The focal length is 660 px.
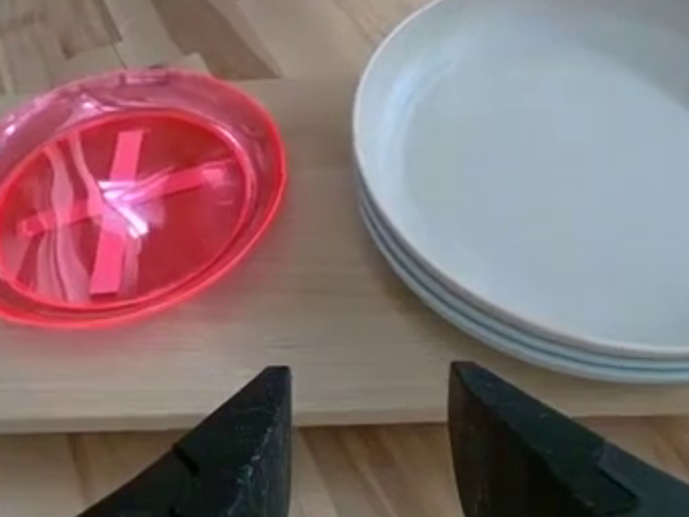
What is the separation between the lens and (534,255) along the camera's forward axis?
0.844ft

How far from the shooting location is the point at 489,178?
278 mm

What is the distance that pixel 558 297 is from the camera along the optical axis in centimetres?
24.4

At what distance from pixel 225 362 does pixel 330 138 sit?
0.132 m

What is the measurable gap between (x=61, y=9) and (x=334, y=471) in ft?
1.389

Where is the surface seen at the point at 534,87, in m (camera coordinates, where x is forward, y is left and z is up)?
(0.305, -0.086, 0.077)

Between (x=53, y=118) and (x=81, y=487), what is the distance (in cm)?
18.0

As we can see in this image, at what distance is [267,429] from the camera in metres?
0.078

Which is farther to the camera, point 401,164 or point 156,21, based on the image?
point 156,21

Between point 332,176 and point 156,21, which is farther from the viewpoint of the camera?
point 156,21

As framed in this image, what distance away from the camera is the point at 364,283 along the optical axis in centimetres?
27.4

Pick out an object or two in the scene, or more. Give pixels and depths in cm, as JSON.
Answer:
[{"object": "pink plates", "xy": [114, 192], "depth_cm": 30.5}]

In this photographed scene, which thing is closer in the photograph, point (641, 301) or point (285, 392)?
point (285, 392)

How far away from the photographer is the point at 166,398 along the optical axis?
245 millimetres

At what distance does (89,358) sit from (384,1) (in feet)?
1.163

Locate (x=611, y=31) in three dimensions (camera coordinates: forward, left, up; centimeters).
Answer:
(31.6, -12.4, 10.6)

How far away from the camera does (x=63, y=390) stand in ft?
0.811

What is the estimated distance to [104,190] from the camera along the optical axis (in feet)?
1.002
